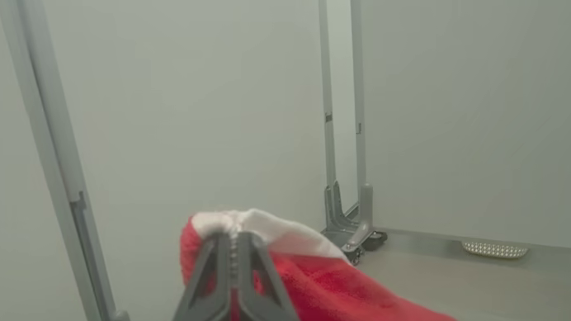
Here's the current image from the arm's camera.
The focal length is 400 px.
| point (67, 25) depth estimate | 0.68 m |
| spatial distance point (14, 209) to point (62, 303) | 0.19 m |
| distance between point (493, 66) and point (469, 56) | 0.06 m |
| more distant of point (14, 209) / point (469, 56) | point (469, 56) |
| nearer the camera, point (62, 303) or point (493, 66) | point (62, 303) |
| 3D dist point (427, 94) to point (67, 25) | 0.94 m |
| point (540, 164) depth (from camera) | 1.10 m |
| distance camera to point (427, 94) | 1.22 m |
